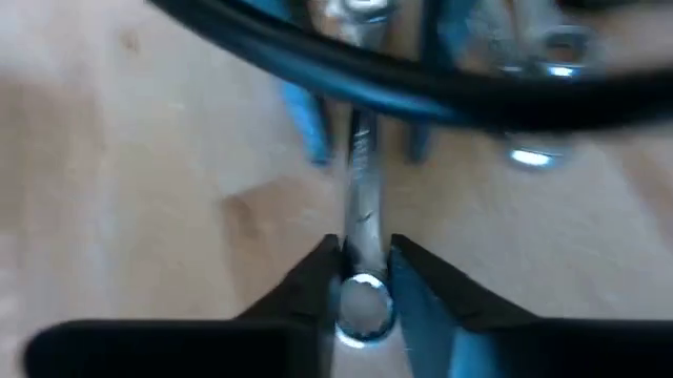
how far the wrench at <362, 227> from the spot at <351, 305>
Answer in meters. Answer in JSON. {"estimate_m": 0.022}
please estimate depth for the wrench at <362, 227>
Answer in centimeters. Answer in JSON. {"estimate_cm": 10.0}
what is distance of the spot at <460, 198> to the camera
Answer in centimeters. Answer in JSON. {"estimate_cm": 10.1}
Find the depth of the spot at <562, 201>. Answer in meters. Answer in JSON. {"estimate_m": 0.096}
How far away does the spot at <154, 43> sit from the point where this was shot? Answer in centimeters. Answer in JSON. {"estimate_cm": 13.2}
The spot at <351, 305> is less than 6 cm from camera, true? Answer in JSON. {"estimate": false}
